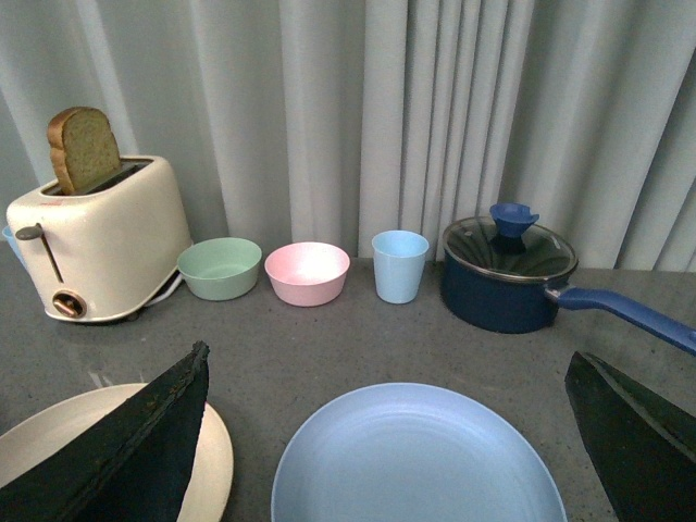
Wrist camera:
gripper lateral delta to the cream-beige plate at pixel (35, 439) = Left: 28cm
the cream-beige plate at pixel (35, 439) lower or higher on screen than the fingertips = Lower
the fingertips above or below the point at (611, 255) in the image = Below
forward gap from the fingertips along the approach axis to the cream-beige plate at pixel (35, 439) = 17cm
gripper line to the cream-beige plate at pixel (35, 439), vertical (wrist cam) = Down: 25cm
